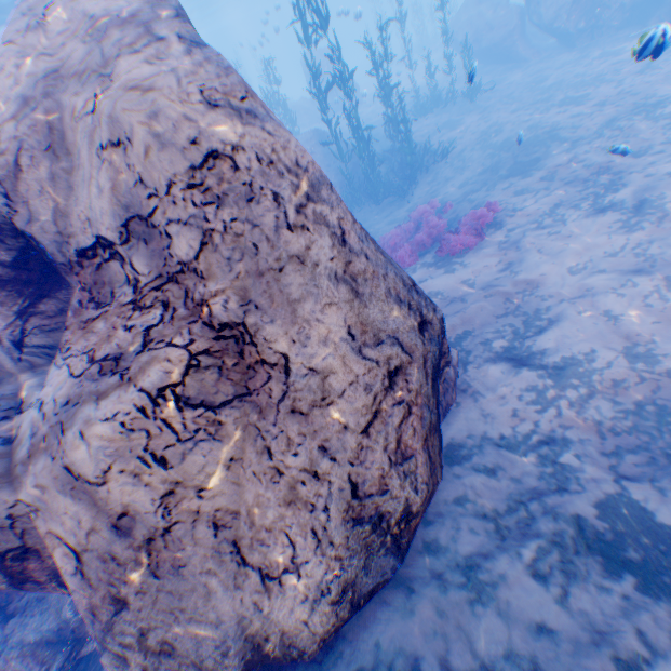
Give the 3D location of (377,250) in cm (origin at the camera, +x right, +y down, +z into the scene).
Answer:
(43, -86, 349)

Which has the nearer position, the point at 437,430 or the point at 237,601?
the point at 237,601

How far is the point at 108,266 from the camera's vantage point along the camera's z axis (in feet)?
11.3

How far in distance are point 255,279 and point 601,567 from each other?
4402 mm

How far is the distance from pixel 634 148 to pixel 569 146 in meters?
1.97

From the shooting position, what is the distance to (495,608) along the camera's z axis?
126 inches

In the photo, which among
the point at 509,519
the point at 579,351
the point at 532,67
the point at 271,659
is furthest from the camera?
the point at 532,67

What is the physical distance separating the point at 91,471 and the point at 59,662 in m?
4.69

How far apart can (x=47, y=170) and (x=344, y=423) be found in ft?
11.8

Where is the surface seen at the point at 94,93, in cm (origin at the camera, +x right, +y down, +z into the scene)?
(-208, -209, 301)

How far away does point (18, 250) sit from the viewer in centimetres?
390

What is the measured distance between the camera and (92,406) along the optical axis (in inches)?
108

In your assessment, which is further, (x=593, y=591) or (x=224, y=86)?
(x=593, y=591)

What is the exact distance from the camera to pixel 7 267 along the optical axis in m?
3.96

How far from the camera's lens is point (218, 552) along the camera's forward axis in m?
2.93

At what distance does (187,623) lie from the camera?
2960mm

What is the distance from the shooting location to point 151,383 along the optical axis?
273cm

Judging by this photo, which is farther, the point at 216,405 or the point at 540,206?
the point at 540,206

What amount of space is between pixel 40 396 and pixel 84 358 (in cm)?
79

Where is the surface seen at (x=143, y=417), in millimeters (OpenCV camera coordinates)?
(-1498, 640, 2719)

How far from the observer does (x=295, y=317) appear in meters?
2.86

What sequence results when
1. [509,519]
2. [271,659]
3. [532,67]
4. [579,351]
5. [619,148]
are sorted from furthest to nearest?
[532,67], [619,148], [579,351], [509,519], [271,659]

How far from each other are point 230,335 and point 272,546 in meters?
1.81
